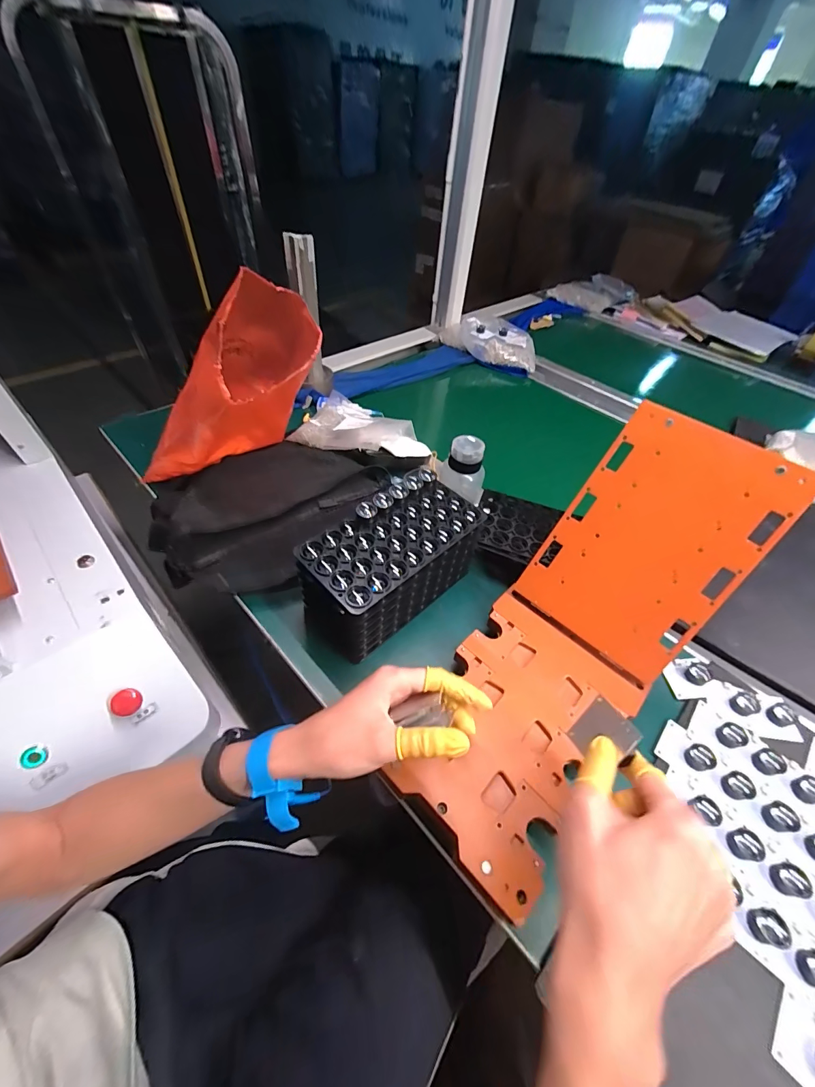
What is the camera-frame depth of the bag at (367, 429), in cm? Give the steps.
Edges: (298, 427), (431, 454)
Real size across the view ~ 23.0 cm
Size in the image = sqrt((431 - 298)**2 + (454 - 427)**2) = 136 px
Focal length ~ 390 px
Depth = focal length * real size / size in the image = 390 * 23.0 / 136 = 66.0 cm
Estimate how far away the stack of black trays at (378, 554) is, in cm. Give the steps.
Edges: (307, 627), (465, 500)
Real size across the view ~ 23.1 cm
Size in the image = sqrt((465 - 307)**2 + (627 - 500)**2) = 203 px
Depth = focal length * real size / size in the image = 390 * 23.1 / 203 = 44.4 cm
